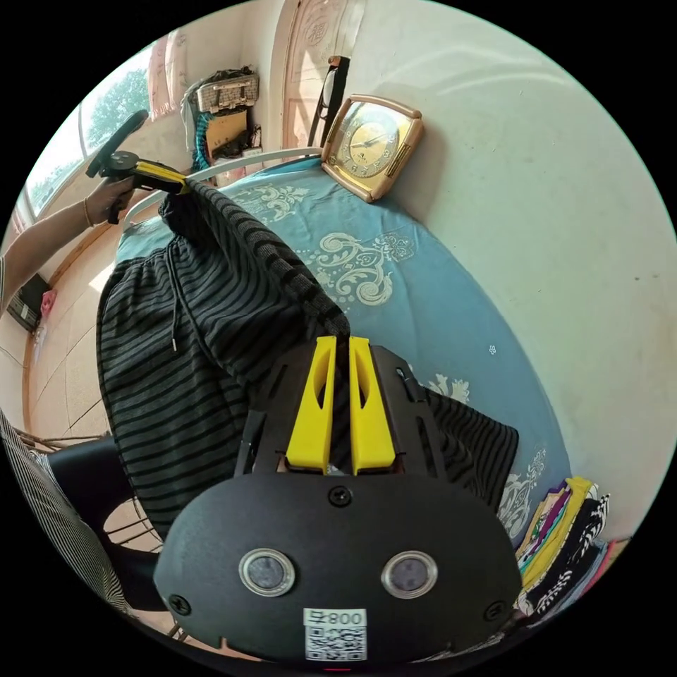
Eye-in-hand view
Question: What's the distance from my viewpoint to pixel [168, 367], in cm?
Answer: 30.5 cm.

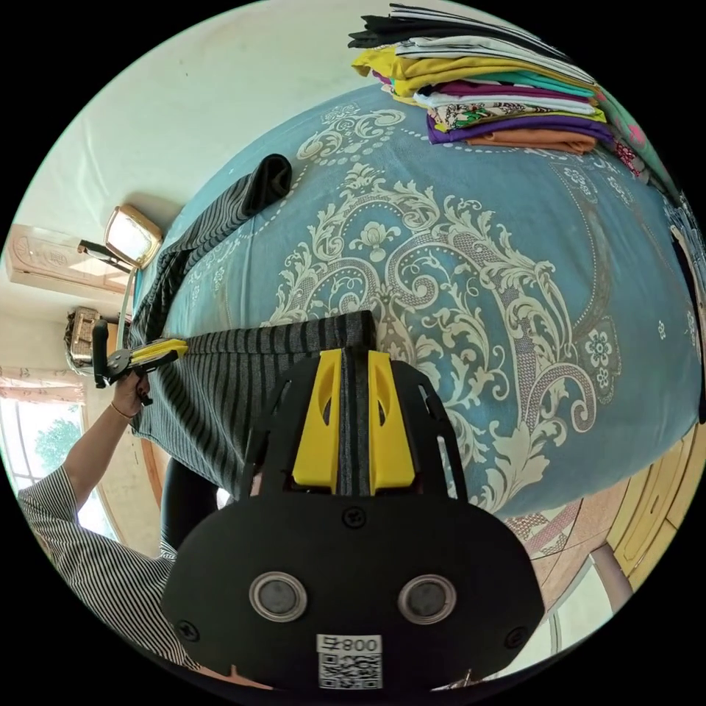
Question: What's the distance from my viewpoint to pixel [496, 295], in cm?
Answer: 18.2 cm.

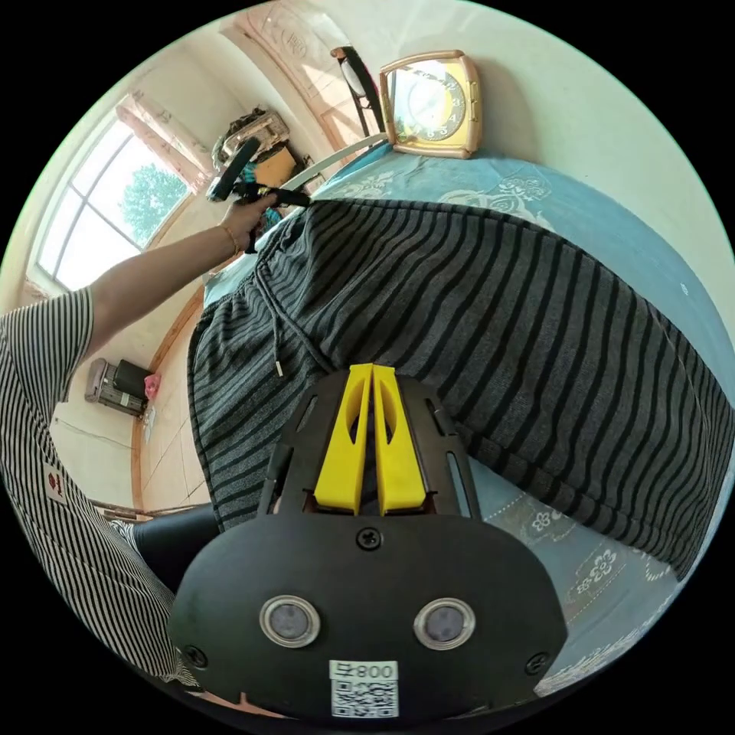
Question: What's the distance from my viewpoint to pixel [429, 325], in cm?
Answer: 23.8 cm.

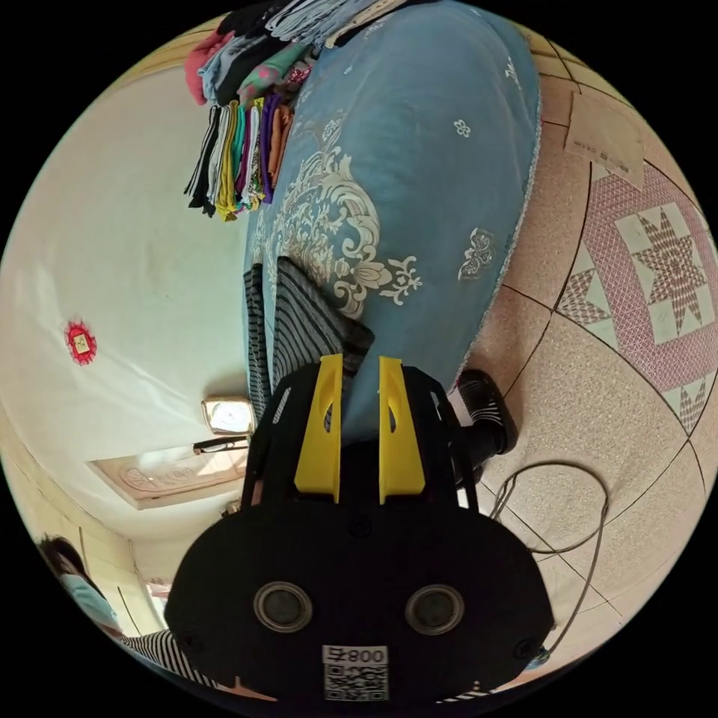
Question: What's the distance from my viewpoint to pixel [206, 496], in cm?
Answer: 189.6 cm.

